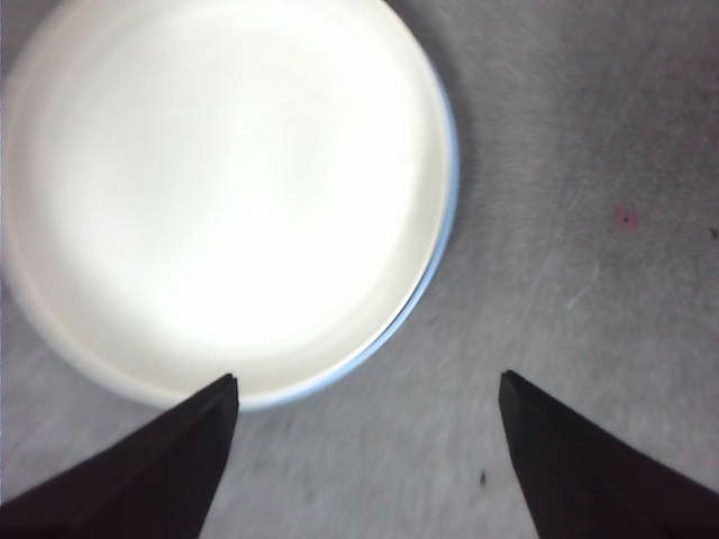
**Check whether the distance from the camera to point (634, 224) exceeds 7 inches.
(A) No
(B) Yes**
(B) Yes

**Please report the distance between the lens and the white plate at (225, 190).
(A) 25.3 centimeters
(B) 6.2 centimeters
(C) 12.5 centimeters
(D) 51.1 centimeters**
(A) 25.3 centimeters

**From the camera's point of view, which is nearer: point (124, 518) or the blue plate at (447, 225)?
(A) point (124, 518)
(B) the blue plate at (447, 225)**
(A) point (124, 518)

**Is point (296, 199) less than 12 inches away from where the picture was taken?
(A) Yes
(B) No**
(A) Yes

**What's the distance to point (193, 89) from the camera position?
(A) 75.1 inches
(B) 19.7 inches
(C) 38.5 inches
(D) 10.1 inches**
(D) 10.1 inches

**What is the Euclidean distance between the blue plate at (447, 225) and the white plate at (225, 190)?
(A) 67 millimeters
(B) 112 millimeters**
(B) 112 millimeters

